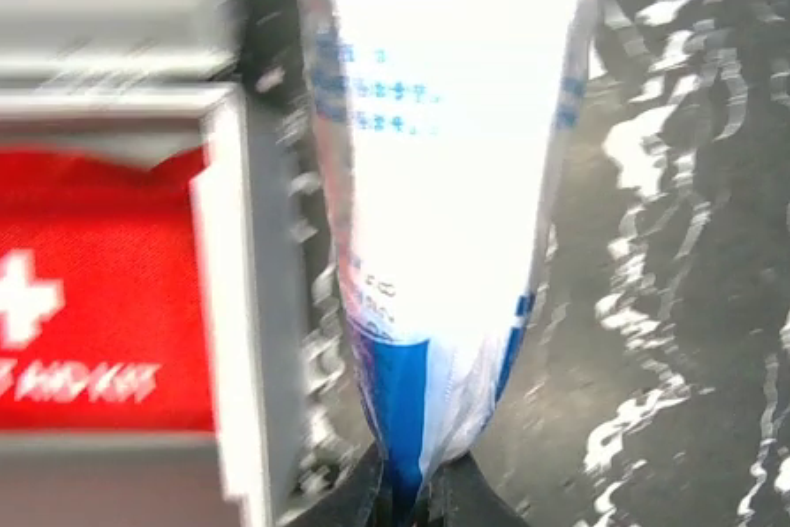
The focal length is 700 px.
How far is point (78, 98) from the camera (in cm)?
20.2
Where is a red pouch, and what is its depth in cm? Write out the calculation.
Pixel: (46, 292)
Endpoints: (50, 152), (50, 428)
Apparent size = 428 − 152 = 276 px
Real size ≈ 12.1 cm
Depth = focal length × real size / apparent size = 700 × 12.1 / 276 = 30.7 cm
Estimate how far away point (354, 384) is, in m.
0.354
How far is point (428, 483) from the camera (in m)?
0.116
